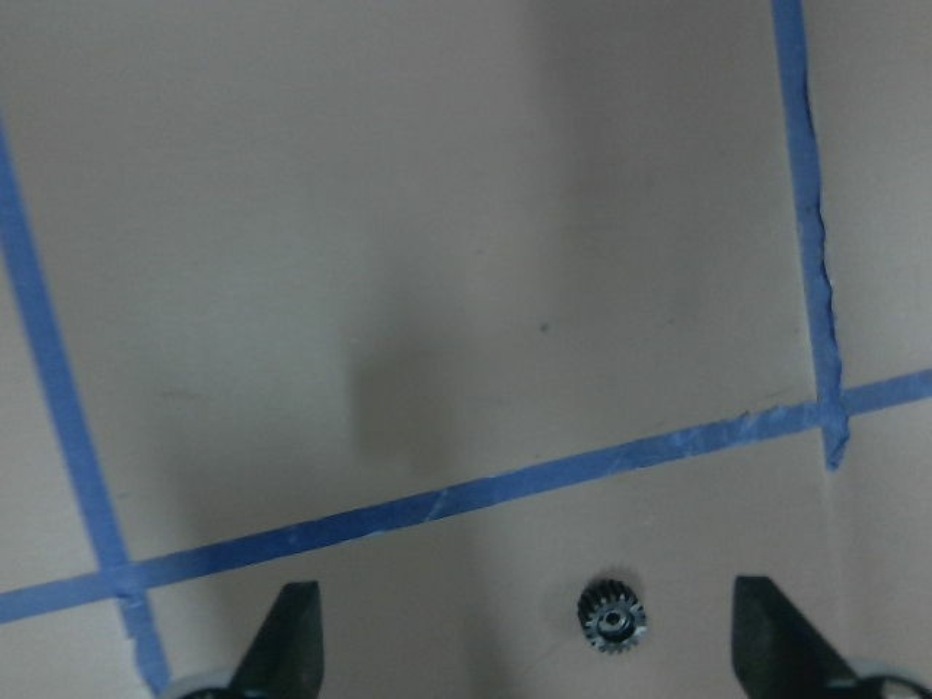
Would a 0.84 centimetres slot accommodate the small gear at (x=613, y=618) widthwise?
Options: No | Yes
No
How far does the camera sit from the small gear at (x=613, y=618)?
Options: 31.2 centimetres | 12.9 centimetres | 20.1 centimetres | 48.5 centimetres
20.1 centimetres
